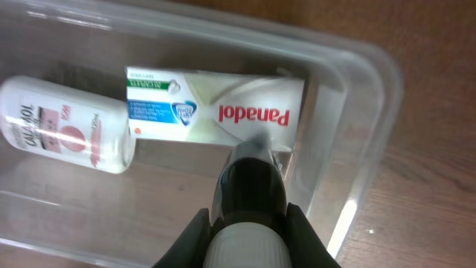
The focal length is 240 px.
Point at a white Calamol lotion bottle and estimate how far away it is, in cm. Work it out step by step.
Pixel: (63, 123)
Edges: (57, 159), (74, 89)
Apparent size = √((74 - 57)² + (159 - 89)²) = 72 px
Real size ≈ 5.9 cm
Depth = focal length · real size / apparent size = 240 · 5.9 / 72 = 19.7 cm
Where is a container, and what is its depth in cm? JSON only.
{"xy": [83, 214], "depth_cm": 24.8}
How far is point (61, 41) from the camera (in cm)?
19.7
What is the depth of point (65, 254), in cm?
26.6
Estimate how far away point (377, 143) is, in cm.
19.8
